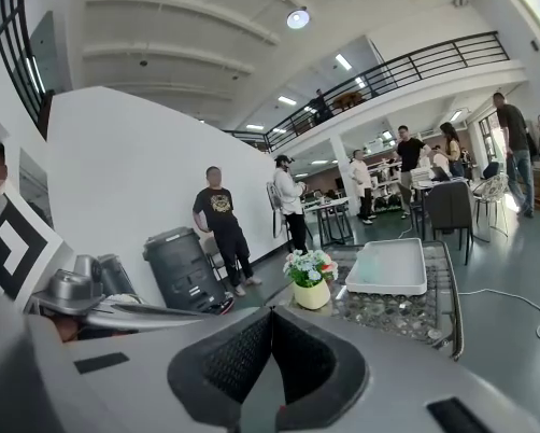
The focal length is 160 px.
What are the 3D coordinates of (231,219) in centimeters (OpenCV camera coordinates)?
(-45.5, 3.0, 191.1)

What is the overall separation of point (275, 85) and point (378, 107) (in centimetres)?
324.4

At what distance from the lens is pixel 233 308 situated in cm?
163.0

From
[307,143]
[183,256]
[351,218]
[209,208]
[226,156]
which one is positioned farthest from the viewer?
[307,143]

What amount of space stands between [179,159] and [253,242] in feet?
5.855

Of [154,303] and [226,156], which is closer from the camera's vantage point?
[154,303]

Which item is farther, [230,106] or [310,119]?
[230,106]

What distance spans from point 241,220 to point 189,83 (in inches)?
198.74

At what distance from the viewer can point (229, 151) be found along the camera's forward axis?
9.340 feet

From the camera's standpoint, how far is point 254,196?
3.086 m

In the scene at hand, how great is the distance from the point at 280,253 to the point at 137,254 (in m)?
2.358

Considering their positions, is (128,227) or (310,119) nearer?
(128,227)

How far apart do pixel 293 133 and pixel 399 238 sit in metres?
4.572

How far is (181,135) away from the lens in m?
2.204

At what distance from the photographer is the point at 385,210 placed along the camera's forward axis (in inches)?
138.56

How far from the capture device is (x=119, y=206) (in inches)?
58.79

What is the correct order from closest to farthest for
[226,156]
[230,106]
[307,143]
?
[226,156] < [307,143] < [230,106]

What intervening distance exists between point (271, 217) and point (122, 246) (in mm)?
2546

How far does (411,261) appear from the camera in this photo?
19.32 inches

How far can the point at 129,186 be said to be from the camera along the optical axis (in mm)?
1604

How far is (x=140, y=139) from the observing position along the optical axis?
1.753 meters

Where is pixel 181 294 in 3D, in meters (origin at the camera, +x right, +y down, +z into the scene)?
(-0.867, 0.748, 1.367)

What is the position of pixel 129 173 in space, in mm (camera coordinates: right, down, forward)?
(-1713, -545, 1618)
